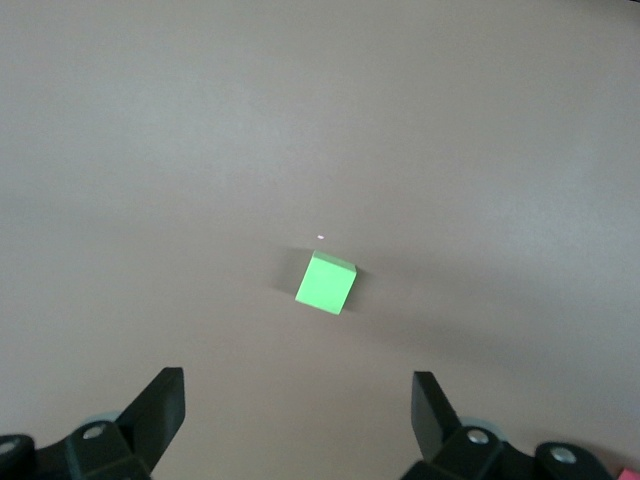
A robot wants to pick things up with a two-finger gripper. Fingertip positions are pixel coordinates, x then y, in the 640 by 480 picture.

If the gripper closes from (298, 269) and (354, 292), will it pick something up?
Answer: Yes

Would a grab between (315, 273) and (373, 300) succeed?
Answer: No

